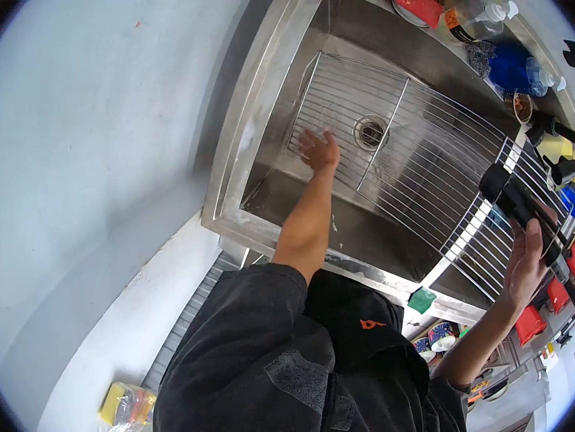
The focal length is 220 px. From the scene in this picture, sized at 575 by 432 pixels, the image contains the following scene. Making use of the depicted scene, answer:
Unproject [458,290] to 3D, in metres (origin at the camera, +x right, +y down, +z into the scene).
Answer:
(0.621, 0.271, 0.589)

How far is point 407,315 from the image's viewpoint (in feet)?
5.79

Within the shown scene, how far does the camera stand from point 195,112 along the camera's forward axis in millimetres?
428

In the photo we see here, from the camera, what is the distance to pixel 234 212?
48.0 centimetres

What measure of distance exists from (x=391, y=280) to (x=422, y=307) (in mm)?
164

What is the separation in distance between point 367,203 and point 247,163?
45.4 centimetres

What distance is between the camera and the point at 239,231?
0.49 m

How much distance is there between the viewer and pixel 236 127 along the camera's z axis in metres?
0.38

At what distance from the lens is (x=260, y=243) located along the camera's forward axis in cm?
49.5

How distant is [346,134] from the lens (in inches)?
24.32

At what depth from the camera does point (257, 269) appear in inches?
11.10

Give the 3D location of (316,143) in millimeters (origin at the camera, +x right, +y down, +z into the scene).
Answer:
(81, -203, 591)

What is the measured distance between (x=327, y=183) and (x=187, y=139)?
1.107 ft

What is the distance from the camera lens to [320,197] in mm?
423

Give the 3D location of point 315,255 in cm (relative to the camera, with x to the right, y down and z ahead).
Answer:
(4.3, 6.1, 33.4)
